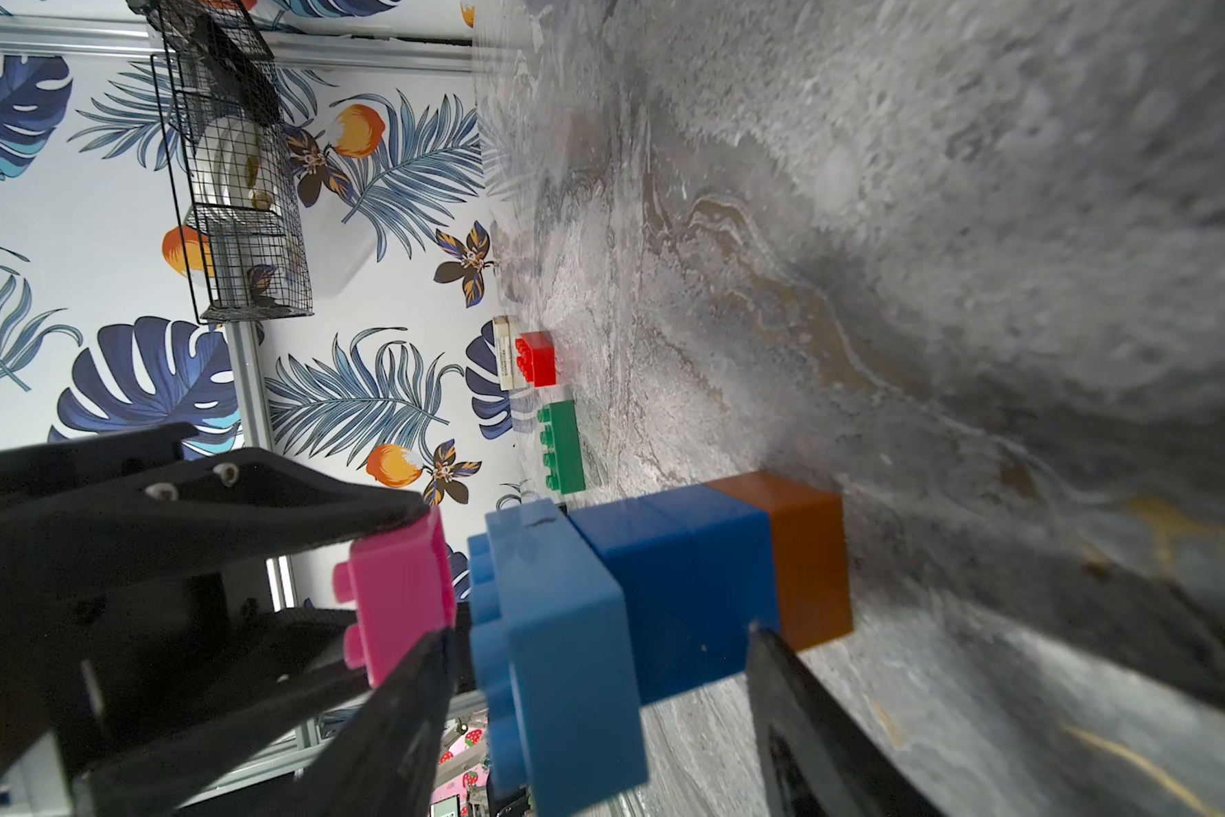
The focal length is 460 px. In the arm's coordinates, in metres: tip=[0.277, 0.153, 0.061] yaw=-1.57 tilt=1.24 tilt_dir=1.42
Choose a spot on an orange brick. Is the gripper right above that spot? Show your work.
Orange brick: at (808, 557)
Where the gripper would land: (830, 592)
Gap right in the picture ≈ 0.003 m
Gap up in the picture ≈ 0.014 m
Picture right, in the arm's axes = (cos(yaw), sin(yaw)) = (cos(-1.57), sin(-1.57)) = (0.001, -1.000)
Picture up, in the arm's axes = (-sin(yaw), cos(yaw)) = (1.000, 0.001)
Move = gap right · picture right + gap up · picture up = 0.003 · (0.001, -1.000) + 0.014 · (1.000, 0.001) = (0.014, -0.003) m
Goal = tip + move = (0.277, 0.153) + (0.014, -0.003) = (0.291, 0.150) m
Distance to move = √(0.014² + (-0.003)²) = 0.014 m
Lined up (within 0.02 m)? 0.014 < 0.02, so yes
